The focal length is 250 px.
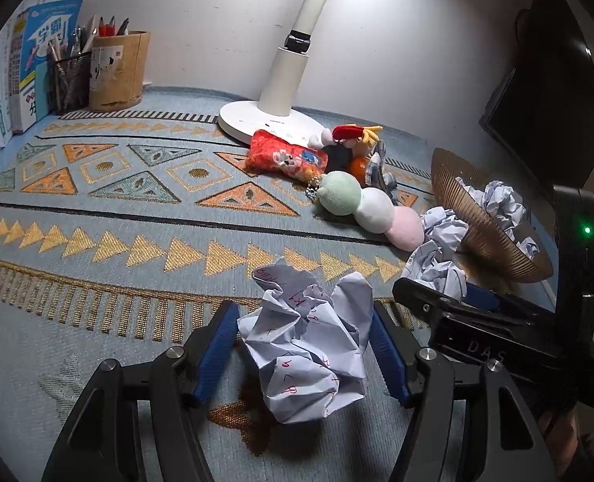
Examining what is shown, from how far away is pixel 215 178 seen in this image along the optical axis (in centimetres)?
20.9

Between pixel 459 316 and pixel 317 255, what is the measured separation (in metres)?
0.110

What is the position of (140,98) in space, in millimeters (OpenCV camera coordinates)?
(-246, -223, 277)

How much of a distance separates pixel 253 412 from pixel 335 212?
16.8cm

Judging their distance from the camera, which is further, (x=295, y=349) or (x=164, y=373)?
(x=295, y=349)

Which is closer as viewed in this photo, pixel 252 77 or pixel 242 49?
pixel 242 49

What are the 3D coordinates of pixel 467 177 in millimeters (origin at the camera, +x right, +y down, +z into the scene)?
(304, -113, 351)

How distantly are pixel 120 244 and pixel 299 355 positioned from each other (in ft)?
0.438

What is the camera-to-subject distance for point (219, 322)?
0.309ft

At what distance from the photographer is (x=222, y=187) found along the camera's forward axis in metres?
0.204

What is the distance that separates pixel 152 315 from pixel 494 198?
0.316m

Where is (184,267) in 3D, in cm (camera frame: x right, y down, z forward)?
(-7.0, 1.7, 14.1)

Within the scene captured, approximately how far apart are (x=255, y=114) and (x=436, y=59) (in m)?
0.380

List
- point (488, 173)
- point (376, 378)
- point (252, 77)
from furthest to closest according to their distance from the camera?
1. point (488, 173)
2. point (252, 77)
3. point (376, 378)

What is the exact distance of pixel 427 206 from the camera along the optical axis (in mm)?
321

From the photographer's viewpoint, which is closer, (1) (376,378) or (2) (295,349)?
(2) (295,349)

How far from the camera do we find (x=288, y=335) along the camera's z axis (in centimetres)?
9.2

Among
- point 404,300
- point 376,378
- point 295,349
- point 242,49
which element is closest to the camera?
point 295,349

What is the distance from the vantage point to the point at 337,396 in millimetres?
74

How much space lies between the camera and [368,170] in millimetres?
231

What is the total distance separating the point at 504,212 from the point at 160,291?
0.318 m

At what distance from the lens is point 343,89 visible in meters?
0.375

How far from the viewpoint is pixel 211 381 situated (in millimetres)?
72
